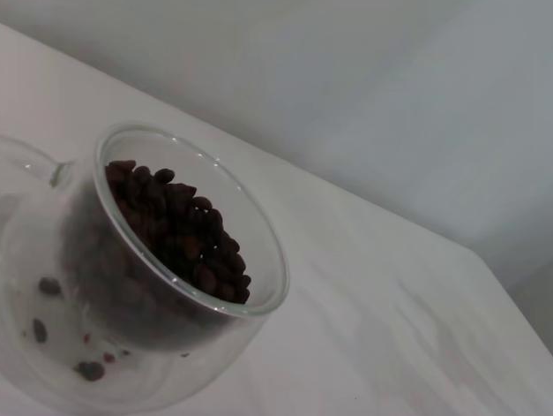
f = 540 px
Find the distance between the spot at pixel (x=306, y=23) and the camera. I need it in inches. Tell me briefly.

Maybe 17.2 inches.

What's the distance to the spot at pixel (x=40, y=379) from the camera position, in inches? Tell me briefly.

Estimated at 7.7 inches.

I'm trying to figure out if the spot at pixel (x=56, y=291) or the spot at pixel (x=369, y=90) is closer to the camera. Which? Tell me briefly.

The spot at pixel (x=56, y=291), it seems.

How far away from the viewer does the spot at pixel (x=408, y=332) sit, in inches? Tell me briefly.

Close to 18.8 inches.

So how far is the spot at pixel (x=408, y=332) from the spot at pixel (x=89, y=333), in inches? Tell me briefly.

roughly 12.9 inches

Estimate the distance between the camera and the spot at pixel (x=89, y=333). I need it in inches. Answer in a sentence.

That's 8.6 inches.

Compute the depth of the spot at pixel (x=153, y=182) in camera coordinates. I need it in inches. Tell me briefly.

Roughly 8.4 inches.

